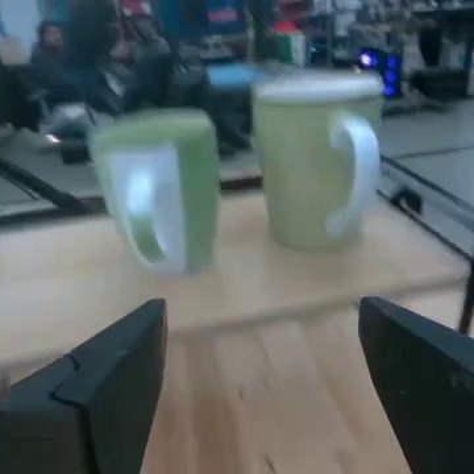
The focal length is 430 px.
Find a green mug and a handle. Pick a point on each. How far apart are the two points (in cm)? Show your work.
Green mug: pixel (316, 107), depth: about 27.8 cm
Handle: pixel (350, 129), depth: about 27.0 cm
Difference across the image: about 2.6 cm
Depth difference = 27.8 - 27.0 = 0.8 cm
Distance = sqrt(difference across the image^2 + depth difference^2) = sqrt(2.6^2 + 0.8^2) = 2.7 cm
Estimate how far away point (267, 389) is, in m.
0.406
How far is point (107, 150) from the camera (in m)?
0.268
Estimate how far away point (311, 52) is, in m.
5.256
